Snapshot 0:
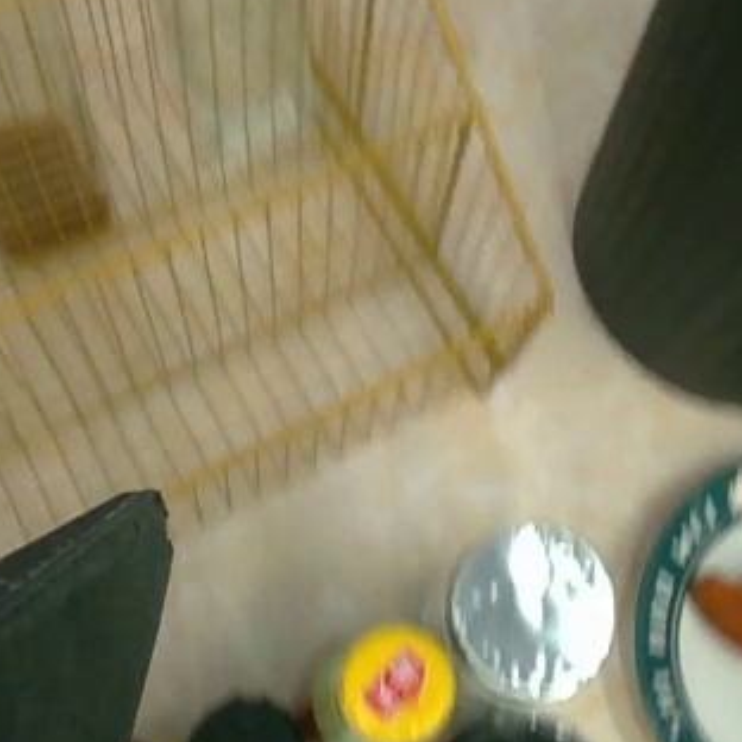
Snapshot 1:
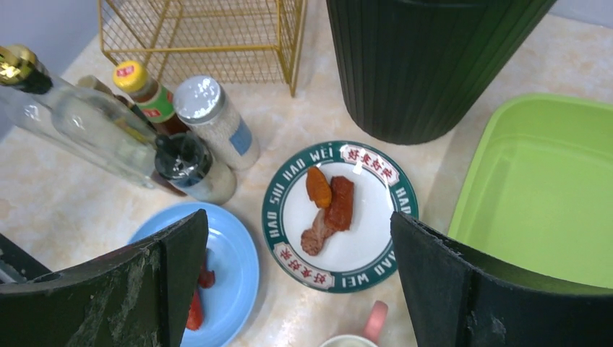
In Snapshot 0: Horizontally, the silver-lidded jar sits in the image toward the right.
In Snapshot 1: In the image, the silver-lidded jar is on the left.
